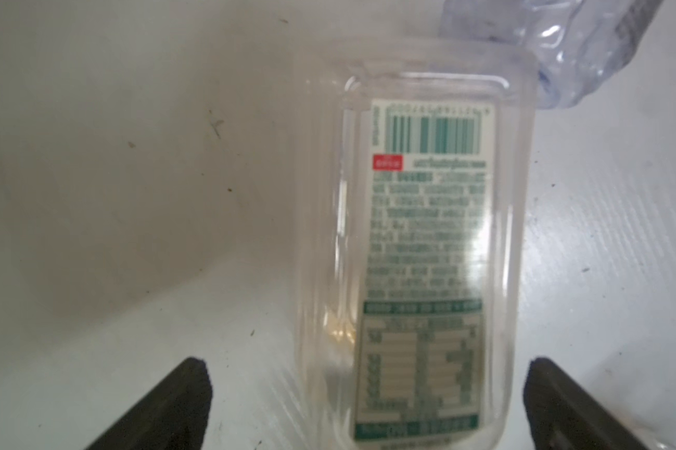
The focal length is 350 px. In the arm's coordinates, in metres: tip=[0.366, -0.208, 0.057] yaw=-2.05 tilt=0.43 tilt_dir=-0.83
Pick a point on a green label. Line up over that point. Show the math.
Green label: at (415, 257)
Going straight down, the gripper lands at: (368, 376)
Gap right in the picture: about 0.006 m
Gap up in the picture: about 0.036 m
Picture right, in the arm's axes = (cos(yaw), sin(yaw)) = (cos(-2.05), sin(-2.05)) = (-0.461, -0.887)
Picture up, in the arm's axes = (-sin(yaw), cos(yaw)) = (0.887, -0.461)
Move = gap right * picture right + gap up * picture up = 0.006 * (-0.461, -0.887) + 0.036 * (0.887, -0.461) = (0.029, -0.022) m
New position = tip + move = (0.366, -0.208) + (0.029, -0.022) = (0.395, -0.230) m
Distance to move = sqrt(0.029^2 + (-0.022)^2) = 0.036 m
Lined up before moving (within 0.02 m)? 0.036 >= 0.02, so no
